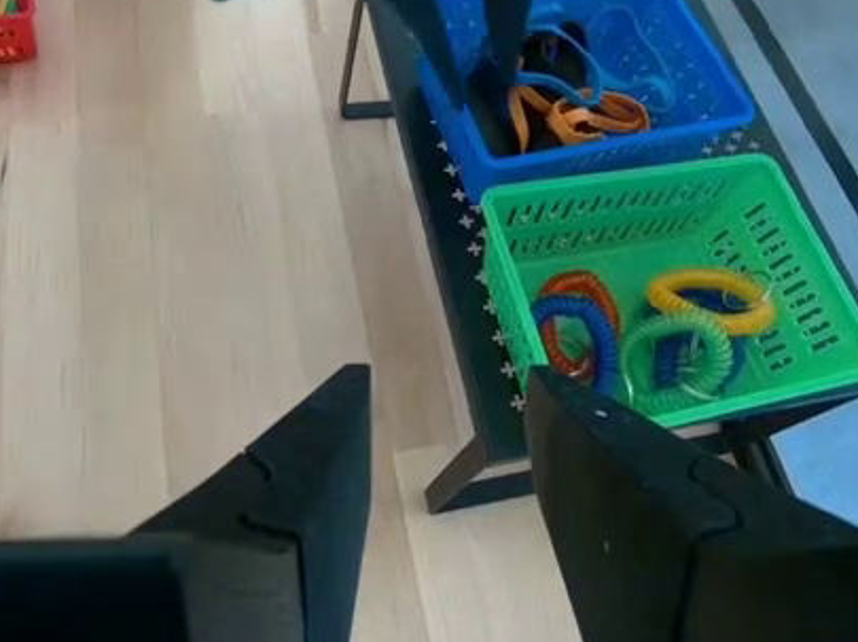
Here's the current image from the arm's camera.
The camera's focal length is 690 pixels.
Need the vertical delta between the gripper's pointing axis and the blue basket seen at column 647, row 28 in gripper coordinates. Report lengths in cm. Format: JSON Count down as positive.
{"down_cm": -5.1}

If the gripper were to line up with the blue basket seen at column 647, row 28, would it shift left or right? Format: JSON
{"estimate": "right"}

Tell me whether the green basket seen at column 630, row 225 sits left of the fingers. Format: JSON
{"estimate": false}

Advance the TCP 15 cm along its approach direction: would it remain short of the blue basket seen at column 647, row 28? Format: JSON
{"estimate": true}

